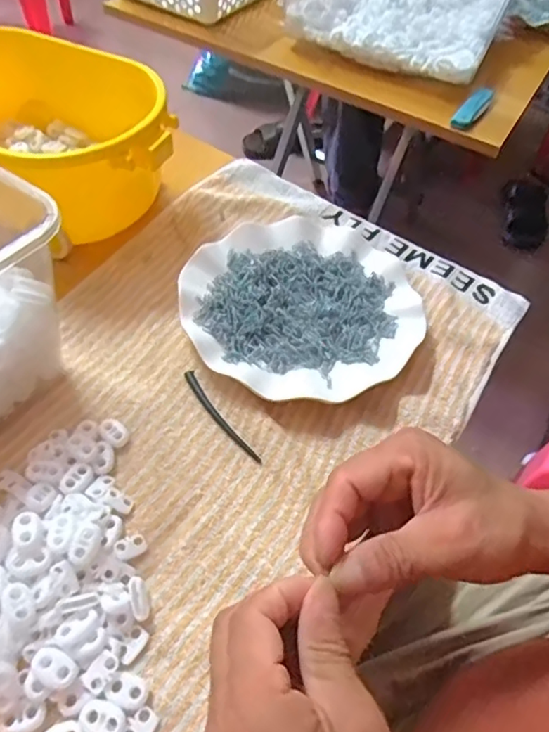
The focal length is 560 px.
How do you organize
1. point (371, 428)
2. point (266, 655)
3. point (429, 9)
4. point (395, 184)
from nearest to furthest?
1. point (266, 655)
2. point (371, 428)
3. point (429, 9)
4. point (395, 184)

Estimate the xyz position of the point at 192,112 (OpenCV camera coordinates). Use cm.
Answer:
(-25.5, -79.5, 172.9)

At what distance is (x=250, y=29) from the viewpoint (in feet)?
2.492

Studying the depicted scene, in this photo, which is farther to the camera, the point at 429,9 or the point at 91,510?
the point at 429,9

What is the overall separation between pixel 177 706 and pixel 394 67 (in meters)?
0.718

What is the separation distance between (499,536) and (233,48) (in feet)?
2.331

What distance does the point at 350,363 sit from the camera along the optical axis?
41.8cm

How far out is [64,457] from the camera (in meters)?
0.362

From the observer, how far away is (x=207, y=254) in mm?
462

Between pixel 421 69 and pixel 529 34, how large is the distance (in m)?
0.255

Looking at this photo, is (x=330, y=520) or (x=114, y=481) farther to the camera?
(x=114, y=481)

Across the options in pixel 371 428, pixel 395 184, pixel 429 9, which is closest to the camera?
pixel 371 428

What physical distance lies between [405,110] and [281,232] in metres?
0.321

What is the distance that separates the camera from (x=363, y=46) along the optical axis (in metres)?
0.703

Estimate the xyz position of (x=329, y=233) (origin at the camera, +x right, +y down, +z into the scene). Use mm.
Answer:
(49, -118, 494)

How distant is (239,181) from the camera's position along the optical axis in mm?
558

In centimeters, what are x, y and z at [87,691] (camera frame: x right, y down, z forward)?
(-9.3, 16.3, 29.3)

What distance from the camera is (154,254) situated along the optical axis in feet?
1.582

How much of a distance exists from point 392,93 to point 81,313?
0.499 m

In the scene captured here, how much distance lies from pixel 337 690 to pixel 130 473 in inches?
7.47

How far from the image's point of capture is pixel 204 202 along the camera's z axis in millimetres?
522

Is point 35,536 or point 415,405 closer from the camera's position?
point 35,536

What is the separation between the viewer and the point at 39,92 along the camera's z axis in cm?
52.4
